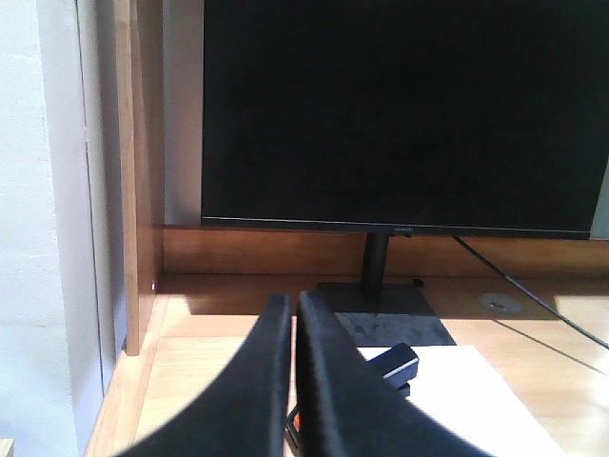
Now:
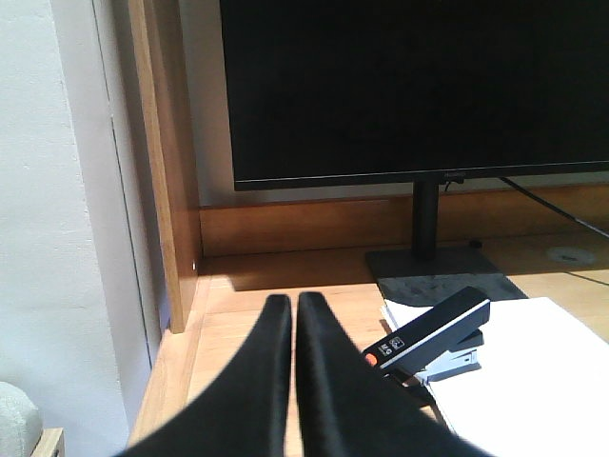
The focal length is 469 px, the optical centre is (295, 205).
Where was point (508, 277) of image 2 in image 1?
[442, 321]
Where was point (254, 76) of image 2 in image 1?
[229, 123]
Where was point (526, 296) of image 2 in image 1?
[455, 343]
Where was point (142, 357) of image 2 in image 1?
[94, 370]
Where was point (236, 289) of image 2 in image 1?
[192, 312]
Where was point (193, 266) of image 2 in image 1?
[153, 286]
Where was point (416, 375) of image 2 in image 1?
hidden
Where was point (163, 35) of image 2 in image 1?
[146, 75]
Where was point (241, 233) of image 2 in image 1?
[201, 254]
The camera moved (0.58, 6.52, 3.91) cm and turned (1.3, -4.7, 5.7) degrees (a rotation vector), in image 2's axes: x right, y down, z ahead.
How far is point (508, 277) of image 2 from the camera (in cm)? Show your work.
Match in image 1: (442, 321)
Lens distortion: small
Without the rotation = (442, 321) rotated by (-1.3, 4.7, -5.7) degrees = (498, 318)
Shift in y = 318 - 277 = 41 px
Pixels from centre = 318 - 205 = 113 px
Depth = (focal length · move down - pixels from centre · move ahead) / shift = (469 · 6.52 - 113 · 3.91) / 41 = (3057.88 - 441.83) / 41 = 2616.05 / 41 = 63.8 cm
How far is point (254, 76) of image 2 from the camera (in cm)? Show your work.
Match in image 1: (229, 123)
Lens distortion: small
Without the rotation = (229, 123) rotated by (-1.3, 4.7, -5.7) degrees = (261, 140)
Shift in y = 140 - 76 = 64 px
Pixels from centre = 140 - 205 = -65 px
Depth = (focal length · move down - pixels from centre · move ahead) / shift = (469 · 6.52 - (-65) · 3.91) / 64 = (3057.88 - (-254.15)) / 64 = 3312.03 / 64 = 51.8 cm
